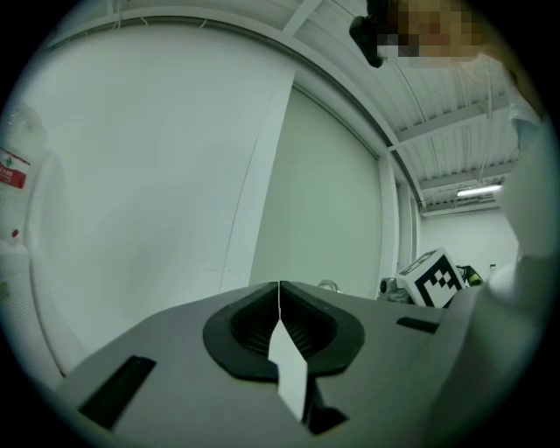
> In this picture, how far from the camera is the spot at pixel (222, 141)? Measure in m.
0.420
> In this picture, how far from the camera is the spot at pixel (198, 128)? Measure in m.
0.376
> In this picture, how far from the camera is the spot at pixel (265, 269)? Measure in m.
0.602
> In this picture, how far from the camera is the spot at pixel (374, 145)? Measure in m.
1.363
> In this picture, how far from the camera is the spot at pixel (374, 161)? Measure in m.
1.493
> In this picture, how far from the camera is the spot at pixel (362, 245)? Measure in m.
1.060
